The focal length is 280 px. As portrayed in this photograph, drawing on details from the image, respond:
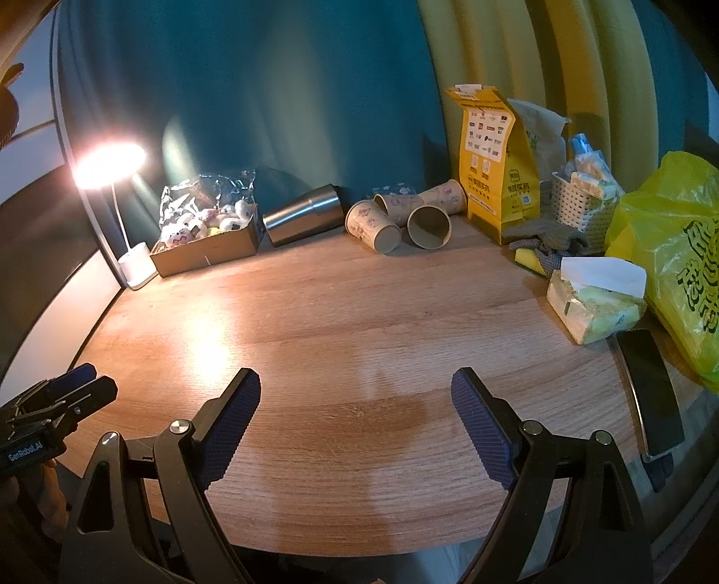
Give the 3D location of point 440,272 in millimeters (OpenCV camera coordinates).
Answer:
(114, -32, 370)

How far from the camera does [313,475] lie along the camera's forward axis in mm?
191

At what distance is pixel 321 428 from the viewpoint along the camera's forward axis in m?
0.225

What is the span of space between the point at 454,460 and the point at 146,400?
0.355 metres

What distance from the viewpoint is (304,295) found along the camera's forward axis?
14.90 inches

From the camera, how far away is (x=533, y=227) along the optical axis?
0.324 metres

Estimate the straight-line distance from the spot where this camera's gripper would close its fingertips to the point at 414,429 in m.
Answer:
0.123

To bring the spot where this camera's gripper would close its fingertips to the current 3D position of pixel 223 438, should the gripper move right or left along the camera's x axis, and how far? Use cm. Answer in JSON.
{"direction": "left", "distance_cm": 4.4}

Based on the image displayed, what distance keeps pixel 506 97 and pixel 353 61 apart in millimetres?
302

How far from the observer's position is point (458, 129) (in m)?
0.454

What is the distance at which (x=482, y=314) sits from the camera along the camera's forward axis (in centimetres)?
29.7

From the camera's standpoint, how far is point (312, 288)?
0.388m

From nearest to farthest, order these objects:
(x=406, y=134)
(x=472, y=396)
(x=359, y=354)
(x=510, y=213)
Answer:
1. (x=472, y=396)
2. (x=359, y=354)
3. (x=510, y=213)
4. (x=406, y=134)

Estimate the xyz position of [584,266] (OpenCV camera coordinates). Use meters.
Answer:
(0.244, -0.031, 0.224)

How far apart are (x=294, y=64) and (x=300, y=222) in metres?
0.311

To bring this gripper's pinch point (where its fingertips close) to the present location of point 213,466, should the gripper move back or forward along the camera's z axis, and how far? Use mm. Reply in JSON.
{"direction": "back", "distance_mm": 65}

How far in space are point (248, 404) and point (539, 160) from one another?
18.50 inches

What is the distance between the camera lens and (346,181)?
0.526 m

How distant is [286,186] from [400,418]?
506mm

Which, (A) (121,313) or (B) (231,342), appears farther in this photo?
(A) (121,313)

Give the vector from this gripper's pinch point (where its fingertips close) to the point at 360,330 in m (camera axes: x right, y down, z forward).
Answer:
(0.002, 0.004, 0.183)

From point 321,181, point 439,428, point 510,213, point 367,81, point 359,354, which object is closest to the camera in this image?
point 439,428

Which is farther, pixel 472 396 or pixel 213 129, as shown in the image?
pixel 213 129

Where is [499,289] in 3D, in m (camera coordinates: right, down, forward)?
(0.181, -0.007, 0.323)

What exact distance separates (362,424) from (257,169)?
0.520 metres

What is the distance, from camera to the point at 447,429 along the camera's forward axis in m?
0.205

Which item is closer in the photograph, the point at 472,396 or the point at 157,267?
the point at 472,396
